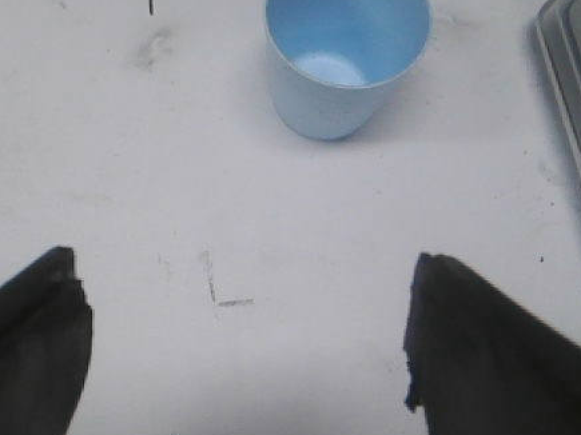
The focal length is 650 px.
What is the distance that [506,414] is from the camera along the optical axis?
88mm

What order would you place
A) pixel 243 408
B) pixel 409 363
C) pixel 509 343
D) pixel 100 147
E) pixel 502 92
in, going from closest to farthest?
1. pixel 509 343
2. pixel 409 363
3. pixel 243 408
4. pixel 100 147
5. pixel 502 92

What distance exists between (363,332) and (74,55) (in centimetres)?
21.6

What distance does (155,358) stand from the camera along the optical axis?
314 millimetres

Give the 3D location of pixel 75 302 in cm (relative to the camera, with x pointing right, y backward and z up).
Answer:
(-3.4, -10.3, -1.3)

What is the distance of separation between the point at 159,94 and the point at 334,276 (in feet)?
0.449

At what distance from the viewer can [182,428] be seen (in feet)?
1.004

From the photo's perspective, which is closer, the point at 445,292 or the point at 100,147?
the point at 445,292

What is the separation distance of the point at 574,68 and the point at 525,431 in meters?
0.299

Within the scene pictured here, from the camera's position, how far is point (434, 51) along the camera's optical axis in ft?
1.246

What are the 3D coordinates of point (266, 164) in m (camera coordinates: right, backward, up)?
(-0.013, -0.349, 0.028)

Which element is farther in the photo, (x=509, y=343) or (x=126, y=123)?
(x=126, y=123)

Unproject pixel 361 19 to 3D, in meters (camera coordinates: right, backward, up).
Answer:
(0.037, -0.337, 0.104)

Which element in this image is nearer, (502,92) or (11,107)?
(11,107)

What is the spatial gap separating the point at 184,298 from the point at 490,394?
0.244 meters

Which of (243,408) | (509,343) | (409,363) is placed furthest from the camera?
(243,408)

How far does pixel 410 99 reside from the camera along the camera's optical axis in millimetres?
369

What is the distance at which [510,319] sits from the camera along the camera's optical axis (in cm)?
9.2

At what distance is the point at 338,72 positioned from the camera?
1.216 ft

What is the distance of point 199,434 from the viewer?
306 mm

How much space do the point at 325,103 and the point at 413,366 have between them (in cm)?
19.8

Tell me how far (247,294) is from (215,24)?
158 mm

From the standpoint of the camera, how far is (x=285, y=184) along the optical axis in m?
0.346
